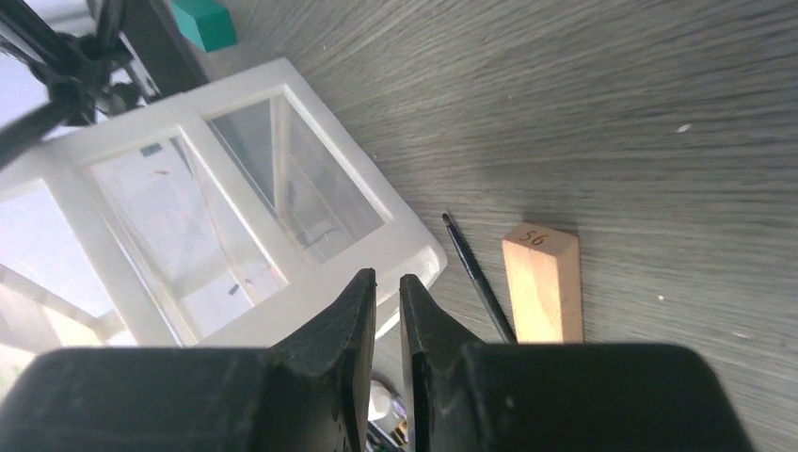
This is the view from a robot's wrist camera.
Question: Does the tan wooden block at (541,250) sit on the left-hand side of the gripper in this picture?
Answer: No.

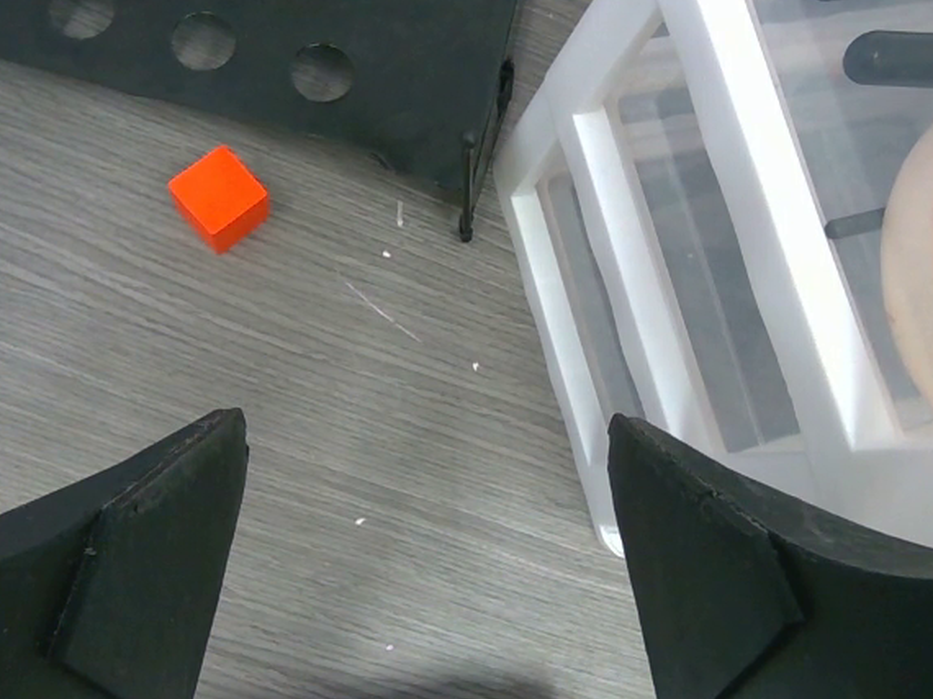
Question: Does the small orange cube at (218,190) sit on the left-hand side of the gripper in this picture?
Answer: Yes.

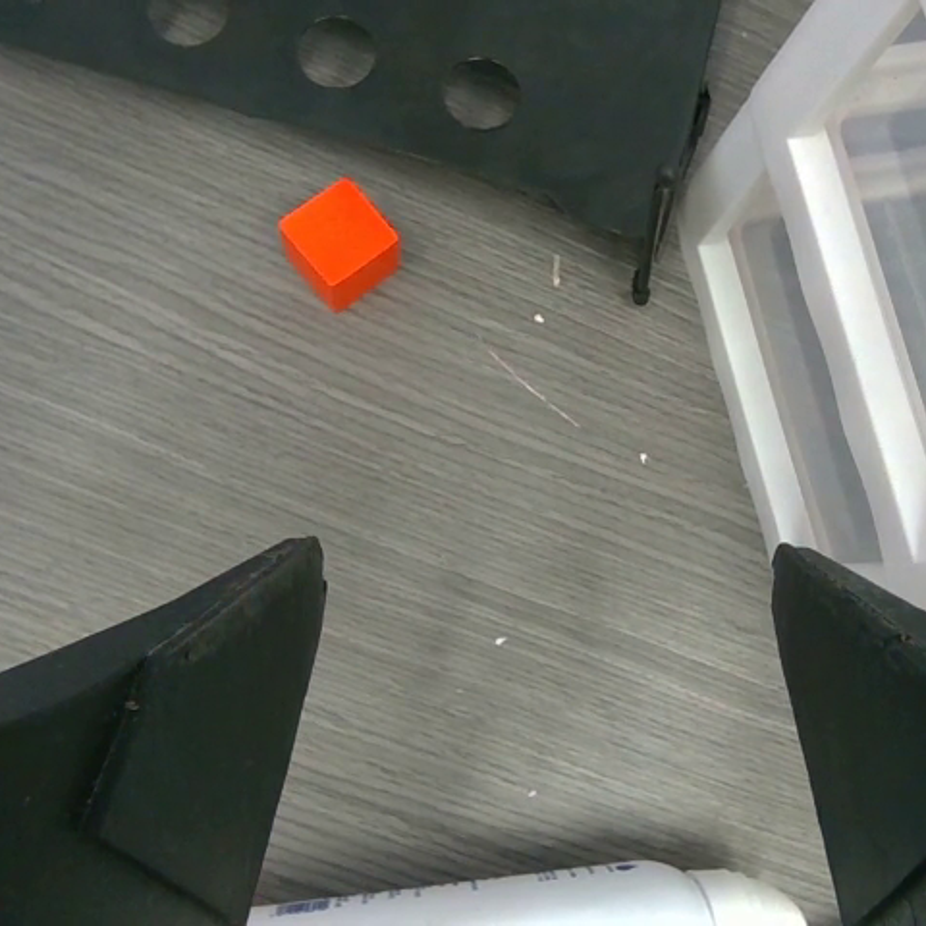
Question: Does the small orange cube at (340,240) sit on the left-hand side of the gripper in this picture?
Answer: Yes.

